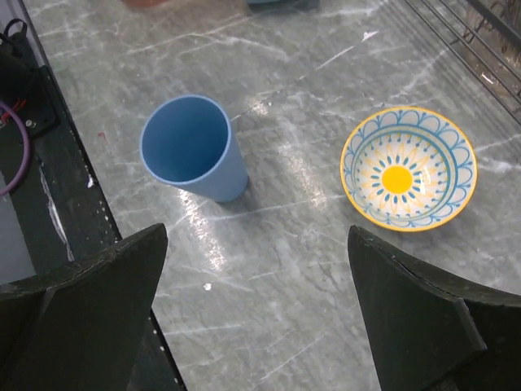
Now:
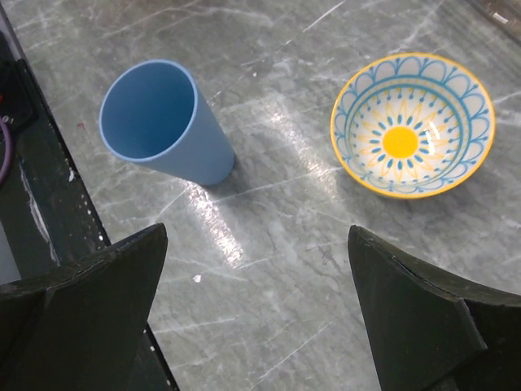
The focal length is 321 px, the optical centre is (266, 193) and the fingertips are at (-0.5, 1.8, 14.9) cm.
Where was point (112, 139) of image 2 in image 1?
[150, 162]
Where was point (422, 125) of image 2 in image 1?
[416, 167]
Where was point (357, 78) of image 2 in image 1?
[365, 124]
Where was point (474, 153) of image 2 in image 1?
[459, 197]
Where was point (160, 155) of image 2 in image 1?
[195, 181]
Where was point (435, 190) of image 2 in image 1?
[426, 226]
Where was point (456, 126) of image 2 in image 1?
[445, 171]
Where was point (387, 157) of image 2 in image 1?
[384, 192]
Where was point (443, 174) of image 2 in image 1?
[432, 212]
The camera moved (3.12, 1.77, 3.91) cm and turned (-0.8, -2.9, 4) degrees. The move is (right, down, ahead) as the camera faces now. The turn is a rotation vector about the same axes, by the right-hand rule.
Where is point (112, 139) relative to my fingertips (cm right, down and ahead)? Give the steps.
Same point in image 1: (150, 162)
Lens distortion: small
With the camera's turn undone = (150, 162) rotated by (0.8, 2.9, -4) degrees = (166, 166)
Shift in x = 166 - 112 = 54 px
Pixels from centre = 166 - 266 = -100 px
Depth = (focal length * move right - pixels from centre * move ahead) / shift = (321 * 3.12 - (-100) * 3.91) / 54 = (1001.52 - (-391)) / 54 = 1392.52 / 54 = 25.8 cm
Right of the camera = (x - centre x) * depth / focal length = (112 - 266) * 25.8 / 321 = -12.4 cm
Down from the camera = (y - centre y) * depth / focal length = (139 - 193) * 25.8 / 321 = -4.3 cm
From the fingertips = (right, down, depth) - fingertips = (-12.4, -4.3, 25.8) - (-0.5, 1.8, 14.9) = (-11.9, -6.1, 10.9) cm
Between the fingers? no
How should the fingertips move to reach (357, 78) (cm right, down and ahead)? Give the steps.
Same point in image 1: (365, 124)
Lens distortion: small
With the camera's turn undone = (365, 124) rotated by (0.8, 2.9, -4) degrees = (378, 111)
Shift in y = 111 - 78 = 33 px
Pixels from centre = 111 - 193 = -82 px
Depth = (focal length * move down - pixels from centre * move ahead) / shift = (321 * 1.77 - (-82) * 3.91) / 33 = (568.17 - (-320.62)) / 33 = 888.79 / 33 = 26.9 cm
Right of the camera = (x - centre x) * depth / focal length = (357 - 266) * 26.9 / 321 = 7.6 cm
Down from the camera = (y - centre y) * depth / focal length = (78 - 193) * 26.9 / 321 = -9.6 cm
From the fingertips = (right, down, depth) - fingertips = (7.6, -9.6, 26.9) - (-0.5, 1.8, 14.9) = (8.1, -11.4, 12.0) cm
Between the fingers? no
